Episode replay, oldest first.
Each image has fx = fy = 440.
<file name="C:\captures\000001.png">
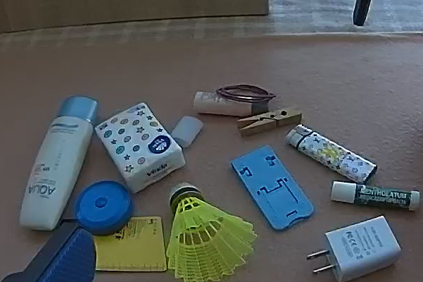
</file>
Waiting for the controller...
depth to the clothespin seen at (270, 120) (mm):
395
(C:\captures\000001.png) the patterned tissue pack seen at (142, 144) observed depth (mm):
354
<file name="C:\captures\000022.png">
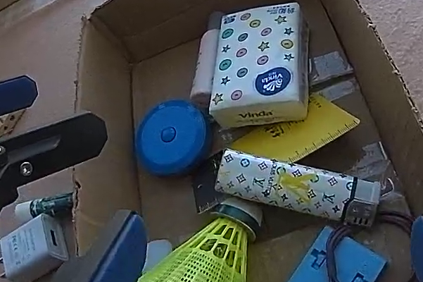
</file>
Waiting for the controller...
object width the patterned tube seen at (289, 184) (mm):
23
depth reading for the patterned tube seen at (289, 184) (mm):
211
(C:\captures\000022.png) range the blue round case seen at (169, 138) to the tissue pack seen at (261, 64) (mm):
73
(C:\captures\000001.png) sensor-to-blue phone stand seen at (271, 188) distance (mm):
347
